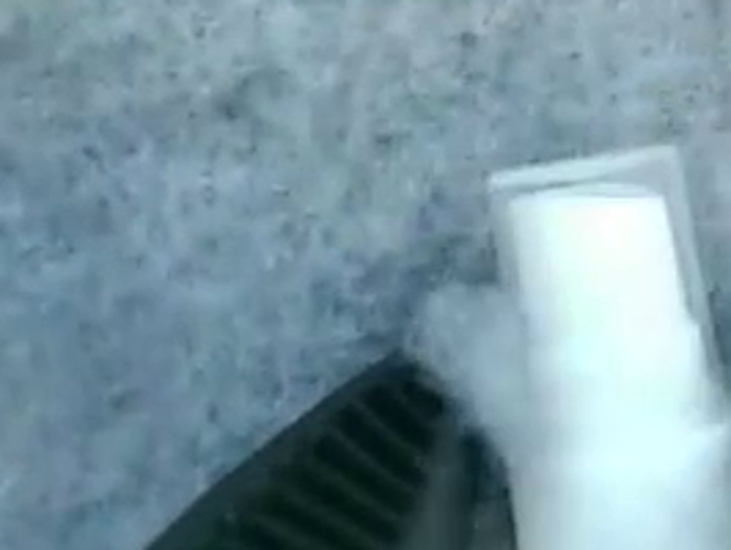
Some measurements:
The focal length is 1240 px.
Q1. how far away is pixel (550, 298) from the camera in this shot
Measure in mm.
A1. Approx. 107 millimeters.

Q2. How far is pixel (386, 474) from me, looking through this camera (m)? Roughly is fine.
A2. Approx. 0.11 meters.

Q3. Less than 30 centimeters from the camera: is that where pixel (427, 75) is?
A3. Yes.

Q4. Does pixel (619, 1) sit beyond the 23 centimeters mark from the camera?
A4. No.

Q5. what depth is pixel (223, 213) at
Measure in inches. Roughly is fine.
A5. Approx. 5 inches.

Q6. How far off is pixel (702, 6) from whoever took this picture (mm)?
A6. Approx. 121 millimeters.

